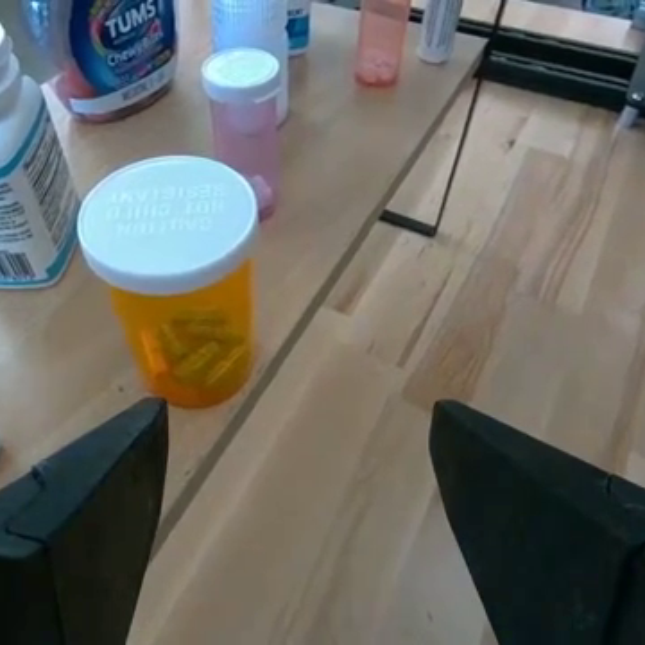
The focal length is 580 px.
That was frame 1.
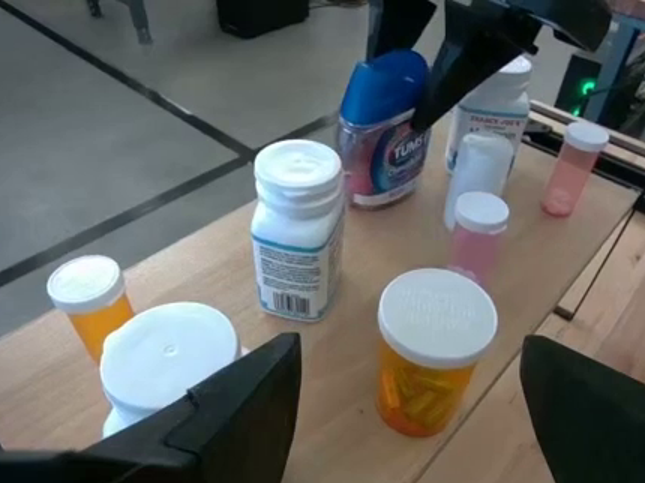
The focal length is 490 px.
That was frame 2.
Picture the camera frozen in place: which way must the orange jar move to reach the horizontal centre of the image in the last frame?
Left.
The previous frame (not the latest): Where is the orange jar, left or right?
Left.
